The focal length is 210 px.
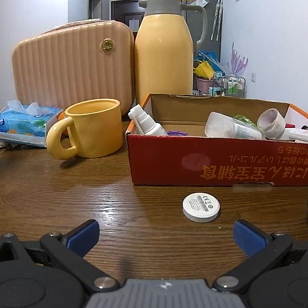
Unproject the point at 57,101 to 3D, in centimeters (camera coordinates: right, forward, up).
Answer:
(-22.9, 45.0, 12.6)

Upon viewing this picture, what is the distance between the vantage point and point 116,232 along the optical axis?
19.9cm

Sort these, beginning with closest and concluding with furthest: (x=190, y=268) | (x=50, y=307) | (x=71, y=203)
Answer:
1. (x=50, y=307)
2. (x=190, y=268)
3. (x=71, y=203)

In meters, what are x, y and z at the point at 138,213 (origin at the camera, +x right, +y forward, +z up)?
(-0.017, 0.222, -0.064)

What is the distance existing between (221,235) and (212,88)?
2.296 meters

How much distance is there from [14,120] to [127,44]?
0.280 metres

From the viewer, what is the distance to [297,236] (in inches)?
6.80

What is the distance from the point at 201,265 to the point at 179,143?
0.127 m

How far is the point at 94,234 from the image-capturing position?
0.411 feet

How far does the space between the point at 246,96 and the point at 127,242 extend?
2.011 meters

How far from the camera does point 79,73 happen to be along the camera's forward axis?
1.386 ft

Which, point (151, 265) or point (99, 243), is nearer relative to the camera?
point (151, 265)

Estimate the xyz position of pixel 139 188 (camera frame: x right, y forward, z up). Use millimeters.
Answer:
(-19, 263, -43)

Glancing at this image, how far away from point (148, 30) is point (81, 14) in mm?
2911

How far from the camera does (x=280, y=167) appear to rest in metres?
0.231

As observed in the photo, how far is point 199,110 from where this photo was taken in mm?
433

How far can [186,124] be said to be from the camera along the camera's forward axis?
44.6 centimetres

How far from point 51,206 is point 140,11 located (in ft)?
15.486

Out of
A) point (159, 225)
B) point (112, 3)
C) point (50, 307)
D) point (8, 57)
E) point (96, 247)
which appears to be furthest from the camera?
point (112, 3)

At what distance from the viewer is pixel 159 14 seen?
38.8 centimetres

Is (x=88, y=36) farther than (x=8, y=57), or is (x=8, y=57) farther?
(x=8, y=57)

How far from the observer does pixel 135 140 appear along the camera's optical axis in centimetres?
23.2

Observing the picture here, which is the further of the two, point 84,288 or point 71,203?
point 71,203
